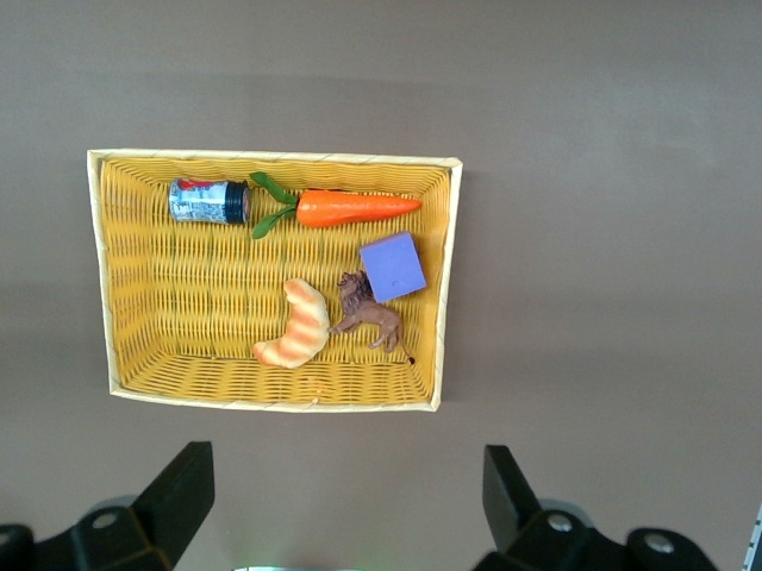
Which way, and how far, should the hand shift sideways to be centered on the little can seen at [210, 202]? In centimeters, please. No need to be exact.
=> Left 17 cm
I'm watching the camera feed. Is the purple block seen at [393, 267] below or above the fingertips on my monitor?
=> Above
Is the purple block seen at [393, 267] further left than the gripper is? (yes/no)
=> No
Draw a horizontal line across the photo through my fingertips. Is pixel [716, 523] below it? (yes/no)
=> Yes
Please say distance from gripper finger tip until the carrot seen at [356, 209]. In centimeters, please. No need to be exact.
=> 39 cm
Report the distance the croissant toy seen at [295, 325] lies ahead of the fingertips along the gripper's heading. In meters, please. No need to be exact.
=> 0.38 m
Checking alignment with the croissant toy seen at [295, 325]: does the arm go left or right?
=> Left
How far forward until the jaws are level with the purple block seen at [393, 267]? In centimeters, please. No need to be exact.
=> 35 cm
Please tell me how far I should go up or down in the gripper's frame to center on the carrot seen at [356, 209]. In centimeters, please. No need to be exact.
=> Up 11 cm
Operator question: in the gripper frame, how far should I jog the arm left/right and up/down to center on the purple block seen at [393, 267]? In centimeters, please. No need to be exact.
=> Right 2 cm / up 4 cm
